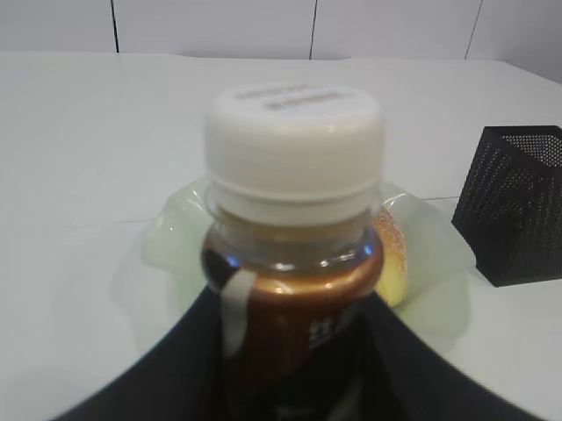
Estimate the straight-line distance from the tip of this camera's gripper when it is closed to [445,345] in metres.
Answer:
0.209

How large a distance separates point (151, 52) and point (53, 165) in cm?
48.2

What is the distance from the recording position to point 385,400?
0.068 m

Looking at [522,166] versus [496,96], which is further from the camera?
[496,96]

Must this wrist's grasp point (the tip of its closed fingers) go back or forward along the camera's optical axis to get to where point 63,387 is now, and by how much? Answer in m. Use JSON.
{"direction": "forward", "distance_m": 0.121}

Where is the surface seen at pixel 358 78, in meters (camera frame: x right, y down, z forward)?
(0.148, -0.226, 0.829)

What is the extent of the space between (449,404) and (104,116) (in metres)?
0.601

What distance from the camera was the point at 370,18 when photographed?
3.021ft

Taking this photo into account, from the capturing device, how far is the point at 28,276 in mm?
314

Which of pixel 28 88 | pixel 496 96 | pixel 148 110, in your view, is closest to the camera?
pixel 148 110

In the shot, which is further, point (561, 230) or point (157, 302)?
point (561, 230)

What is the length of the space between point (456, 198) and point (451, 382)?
1.387 ft

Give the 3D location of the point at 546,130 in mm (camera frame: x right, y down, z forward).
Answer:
(218, -55, 358)

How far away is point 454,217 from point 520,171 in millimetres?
86

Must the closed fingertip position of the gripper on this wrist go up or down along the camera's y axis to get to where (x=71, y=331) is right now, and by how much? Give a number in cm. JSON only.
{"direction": "down", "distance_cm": 5.4}

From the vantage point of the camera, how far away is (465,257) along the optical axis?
11.39 inches

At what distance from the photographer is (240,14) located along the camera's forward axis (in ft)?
2.839

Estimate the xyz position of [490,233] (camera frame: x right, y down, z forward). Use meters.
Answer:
(0.165, 0.029, 0.344)

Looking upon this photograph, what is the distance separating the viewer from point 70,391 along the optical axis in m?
0.240

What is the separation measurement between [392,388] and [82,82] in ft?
2.422

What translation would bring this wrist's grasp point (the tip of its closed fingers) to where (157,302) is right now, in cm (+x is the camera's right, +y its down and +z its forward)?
(-8.8, 4.2, 18.1)

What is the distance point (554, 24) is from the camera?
3.329 feet

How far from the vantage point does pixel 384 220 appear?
0.305 m

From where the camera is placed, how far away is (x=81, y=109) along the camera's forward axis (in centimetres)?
60.2

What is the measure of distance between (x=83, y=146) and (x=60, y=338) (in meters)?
0.291

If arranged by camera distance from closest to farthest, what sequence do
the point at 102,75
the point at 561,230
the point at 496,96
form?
1. the point at 561,230
2. the point at 102,75
3. the point at 496,96

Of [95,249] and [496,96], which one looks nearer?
[95,249]
